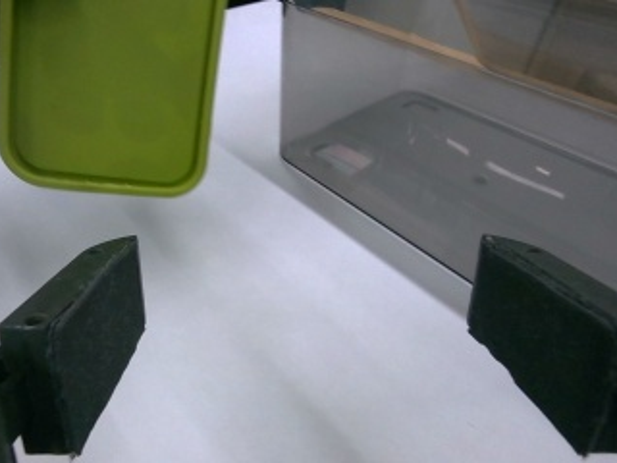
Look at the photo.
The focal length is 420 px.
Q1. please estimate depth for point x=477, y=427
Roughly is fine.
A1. The camera is 16 centimetres from point x=477, y=427.

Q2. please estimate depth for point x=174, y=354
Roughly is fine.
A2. The camera is 17 centimetres from point x=174, y=354.

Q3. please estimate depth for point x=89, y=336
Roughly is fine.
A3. The camera is 7 centimetres from point x=89, y=336.

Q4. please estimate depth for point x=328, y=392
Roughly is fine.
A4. The camera is 17 centimetres from point x=328, y=392.

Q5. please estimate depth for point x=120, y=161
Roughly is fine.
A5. The camera is 16 centimetres from point x=120, y=161.

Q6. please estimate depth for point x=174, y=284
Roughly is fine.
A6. The camera is 20 centimetres from point x=174, y=284.

